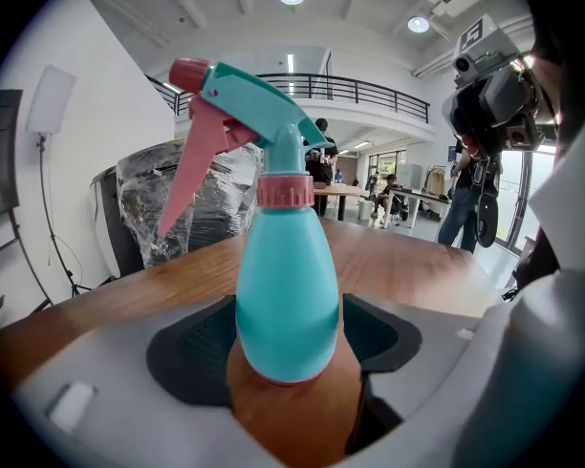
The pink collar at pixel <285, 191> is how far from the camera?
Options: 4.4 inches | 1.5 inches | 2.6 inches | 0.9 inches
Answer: 2.6 inches
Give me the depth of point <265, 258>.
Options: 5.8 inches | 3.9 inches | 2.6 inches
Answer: 2.6 inches
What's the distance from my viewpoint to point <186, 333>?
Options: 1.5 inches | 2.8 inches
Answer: 1.5 inches
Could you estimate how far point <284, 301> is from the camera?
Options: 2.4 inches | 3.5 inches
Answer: 2.4 inches
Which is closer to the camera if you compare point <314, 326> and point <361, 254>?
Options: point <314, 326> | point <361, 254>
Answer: point <314, 326>
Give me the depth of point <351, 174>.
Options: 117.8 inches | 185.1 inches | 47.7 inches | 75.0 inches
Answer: 185.1 inches
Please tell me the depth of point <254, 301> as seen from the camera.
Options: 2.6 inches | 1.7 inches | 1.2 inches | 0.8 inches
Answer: 2.6 inches
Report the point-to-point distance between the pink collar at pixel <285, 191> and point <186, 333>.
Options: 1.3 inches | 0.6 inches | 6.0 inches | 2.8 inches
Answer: 2.8 inches
